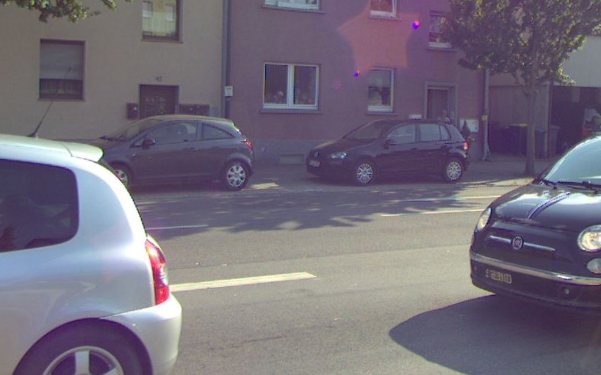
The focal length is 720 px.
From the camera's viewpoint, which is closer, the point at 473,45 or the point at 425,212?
the point at 425,212

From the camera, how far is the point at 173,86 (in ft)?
60.5

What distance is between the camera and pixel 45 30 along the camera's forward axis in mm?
16770

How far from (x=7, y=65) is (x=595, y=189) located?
1438 centimetres

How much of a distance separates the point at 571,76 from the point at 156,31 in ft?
48.2

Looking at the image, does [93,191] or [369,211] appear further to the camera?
[369,211]

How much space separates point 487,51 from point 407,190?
6.41 m

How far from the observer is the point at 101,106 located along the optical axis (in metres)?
17.6

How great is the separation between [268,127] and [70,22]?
590 centimetres

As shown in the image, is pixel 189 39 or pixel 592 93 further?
pixel 592 93

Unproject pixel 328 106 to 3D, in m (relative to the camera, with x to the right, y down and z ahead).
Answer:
(0.79, -2.24, 20.72)

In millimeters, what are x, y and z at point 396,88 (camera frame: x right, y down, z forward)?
(2909, -2887, 21776)

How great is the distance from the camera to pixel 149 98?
18250mm

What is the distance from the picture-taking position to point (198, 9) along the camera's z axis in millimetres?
18484

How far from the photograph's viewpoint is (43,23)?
54.9 ft

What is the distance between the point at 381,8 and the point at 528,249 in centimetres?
1667

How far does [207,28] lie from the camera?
61.2 feet

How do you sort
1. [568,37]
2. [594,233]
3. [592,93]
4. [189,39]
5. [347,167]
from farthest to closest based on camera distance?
[592,93]
[568,37]
[189,39]
[347,167]
[594,233]

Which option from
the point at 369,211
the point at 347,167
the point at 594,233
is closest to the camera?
the point at 594,233

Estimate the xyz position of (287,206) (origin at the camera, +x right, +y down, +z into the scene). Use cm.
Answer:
(-23, 30, 1230)

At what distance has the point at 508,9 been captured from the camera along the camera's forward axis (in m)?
20.8

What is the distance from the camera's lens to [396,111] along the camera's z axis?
21863mm

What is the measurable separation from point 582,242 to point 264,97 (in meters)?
15.4
